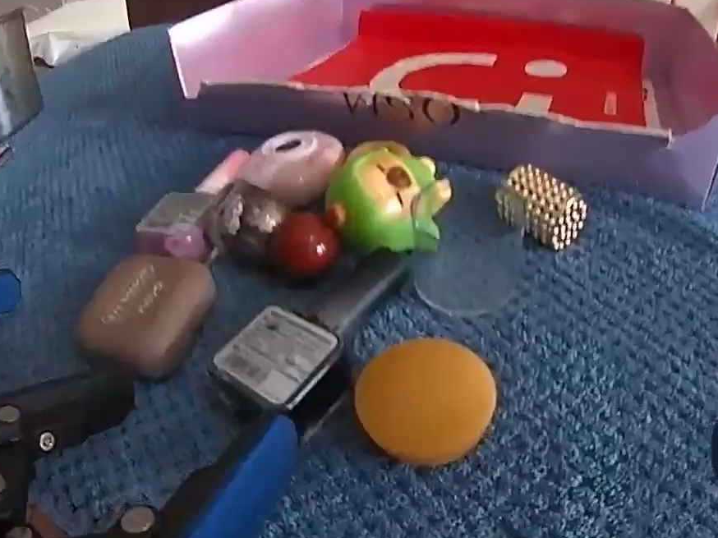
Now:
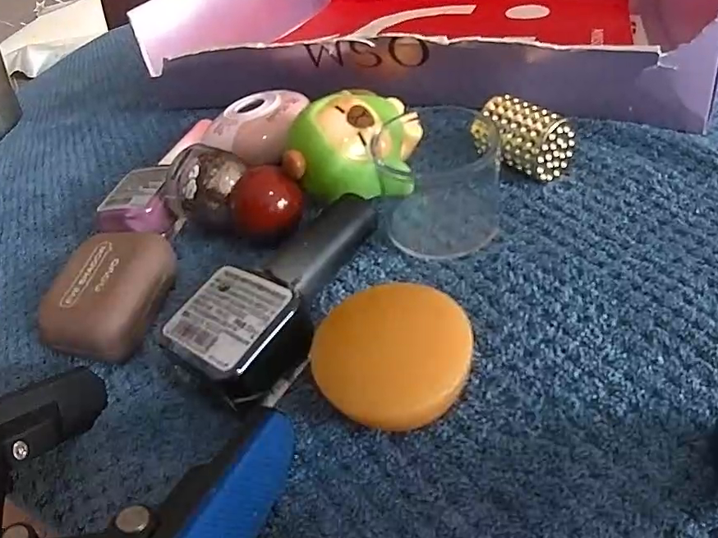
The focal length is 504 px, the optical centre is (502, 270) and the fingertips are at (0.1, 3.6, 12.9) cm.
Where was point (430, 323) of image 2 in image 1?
[456, 374]
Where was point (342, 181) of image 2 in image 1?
[377, 234]
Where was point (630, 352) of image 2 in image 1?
[623, 411]
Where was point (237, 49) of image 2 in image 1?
[276, 86]
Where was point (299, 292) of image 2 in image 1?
[341, 337]
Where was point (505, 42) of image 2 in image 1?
[530, 114]
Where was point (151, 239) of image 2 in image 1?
[193, 267]
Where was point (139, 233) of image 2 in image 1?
[179, 259]
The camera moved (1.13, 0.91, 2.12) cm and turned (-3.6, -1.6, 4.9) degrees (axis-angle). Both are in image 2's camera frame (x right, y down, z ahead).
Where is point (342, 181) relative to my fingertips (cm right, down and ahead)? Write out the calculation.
Match in image 1: (377, 234)
Lens distortion: too large to triangulate
Depth by eye ≈ 15.8 cm
Right of the camera ≈ -5.3 cm
Down from the camera ≈ -3.0 cm
Offset = (right, down, depth) − fingertips = (-5.3, -3.0, 15.8) − (0.1, 3.6, 12.9) = (-5.4, -6.6, 2.9) cm
Would closing now pinch that exact spot? no
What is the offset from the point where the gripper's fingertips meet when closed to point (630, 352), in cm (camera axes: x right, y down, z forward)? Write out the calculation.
Match in image 1: (623, 411)
Lens distortion: too large to triangulate
Depth by eye ≈ 12.9 cm
Right of the camera ≈ 3.4 cm
Down from the camera ≈ 2.2 cm
Offset = (right, down, depth) − fingertips = (3.4, 2.2, 12.9) − (0.1, 3.6, 12.9) = (3.3, -1.4, 0.0) cm
Would closing now pinch that exact spot? maybe
